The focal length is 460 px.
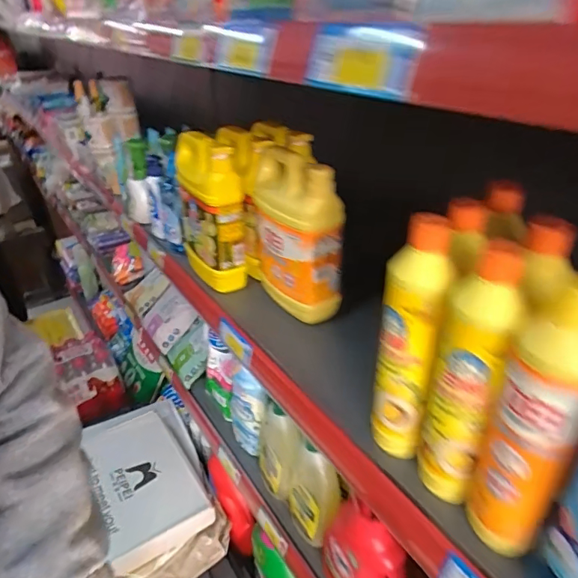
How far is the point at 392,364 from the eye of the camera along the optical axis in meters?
0.408

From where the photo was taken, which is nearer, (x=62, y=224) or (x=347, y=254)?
(x=347, y=254)

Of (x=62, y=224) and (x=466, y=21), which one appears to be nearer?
(x=466, y=21)

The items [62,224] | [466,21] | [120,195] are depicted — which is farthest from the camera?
[62,224]

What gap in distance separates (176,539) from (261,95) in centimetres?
99.8

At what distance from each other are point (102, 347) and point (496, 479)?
1.328 metres

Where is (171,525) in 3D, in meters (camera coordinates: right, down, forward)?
(-0.255, 0.515, 0.997)

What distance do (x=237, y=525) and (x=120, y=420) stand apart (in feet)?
1.427

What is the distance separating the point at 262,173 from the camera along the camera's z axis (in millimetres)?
650

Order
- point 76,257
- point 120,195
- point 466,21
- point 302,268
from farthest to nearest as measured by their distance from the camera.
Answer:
1. point 76,257
2. point 120,195
3. point 302,268
4. point 466,21

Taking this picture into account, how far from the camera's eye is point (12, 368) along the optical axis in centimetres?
33.3

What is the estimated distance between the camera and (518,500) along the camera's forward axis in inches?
13.49

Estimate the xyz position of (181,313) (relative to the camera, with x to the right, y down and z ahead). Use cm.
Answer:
(-28.4, 6.4, 120.9)

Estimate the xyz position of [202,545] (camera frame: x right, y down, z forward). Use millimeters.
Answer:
(-190, 564, 1006)

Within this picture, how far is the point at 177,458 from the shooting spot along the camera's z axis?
1.136 meters

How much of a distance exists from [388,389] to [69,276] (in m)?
2.136

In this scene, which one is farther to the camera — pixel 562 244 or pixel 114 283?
pixel 114 283

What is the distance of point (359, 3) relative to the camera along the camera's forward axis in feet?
0.869

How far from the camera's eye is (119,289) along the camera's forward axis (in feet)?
4.924

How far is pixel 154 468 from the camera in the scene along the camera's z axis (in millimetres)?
1107

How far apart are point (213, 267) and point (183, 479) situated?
24.78 inches

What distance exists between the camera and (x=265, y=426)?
2.683 ft

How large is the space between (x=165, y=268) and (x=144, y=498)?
564 mm
